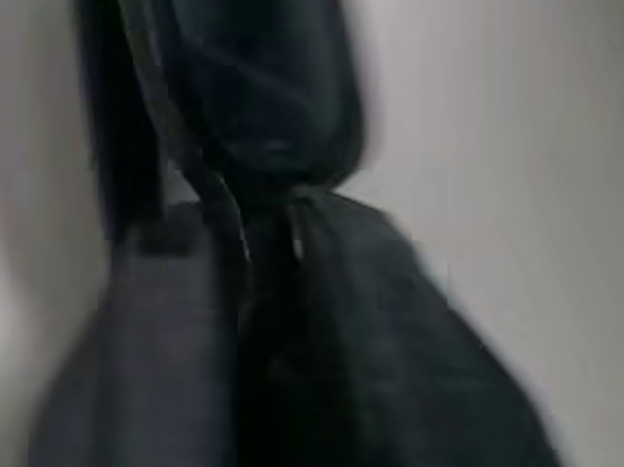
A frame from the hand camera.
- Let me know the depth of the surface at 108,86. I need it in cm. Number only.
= 9.8
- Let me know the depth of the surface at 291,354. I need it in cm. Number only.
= 7.7
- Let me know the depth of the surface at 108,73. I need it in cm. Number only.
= 9.8
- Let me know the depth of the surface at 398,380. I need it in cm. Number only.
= 6.9
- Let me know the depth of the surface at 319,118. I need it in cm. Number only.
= 10.4
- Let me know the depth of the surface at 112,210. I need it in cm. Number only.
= 9.6
